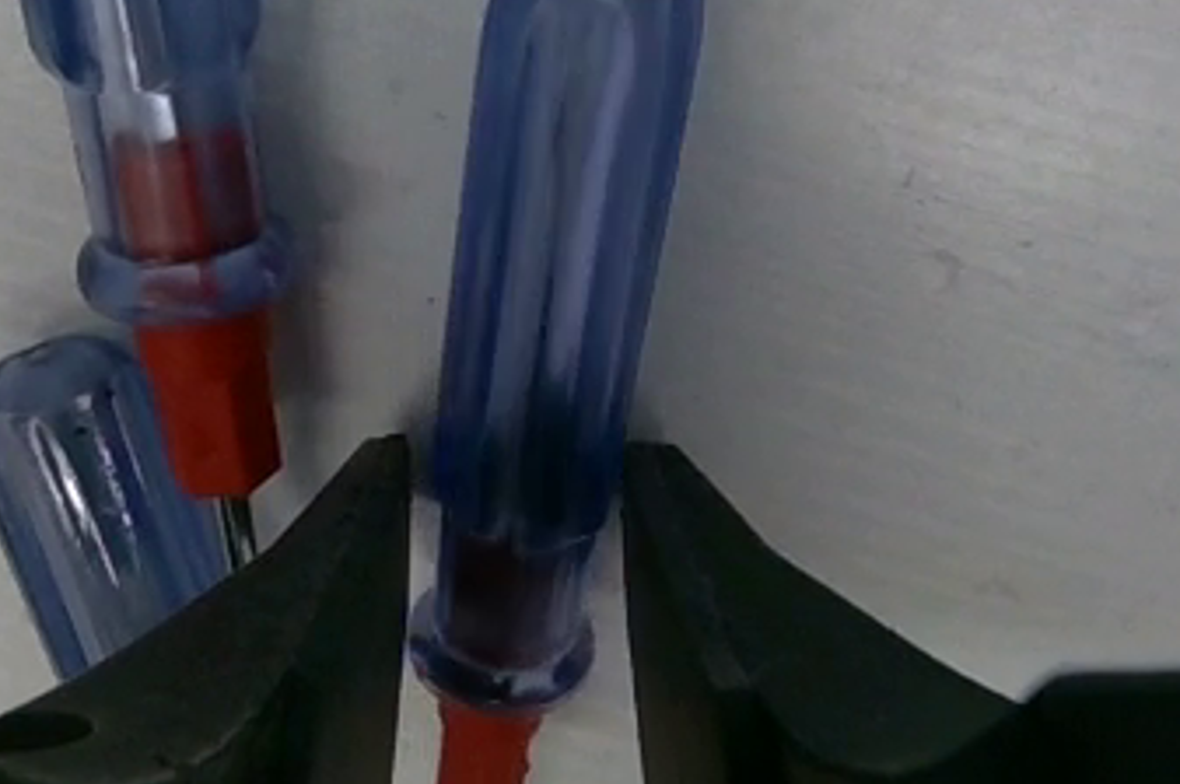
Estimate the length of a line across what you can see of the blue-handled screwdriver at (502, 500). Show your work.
Actual size ≈ 1.7 cm
Edges: (433, 489), (606, 517)
Size in pixels = √((606 − 433)² + (517 − 489)²) = 175 px
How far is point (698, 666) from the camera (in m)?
0.086
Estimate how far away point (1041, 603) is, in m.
0.153
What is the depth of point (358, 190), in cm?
13.6
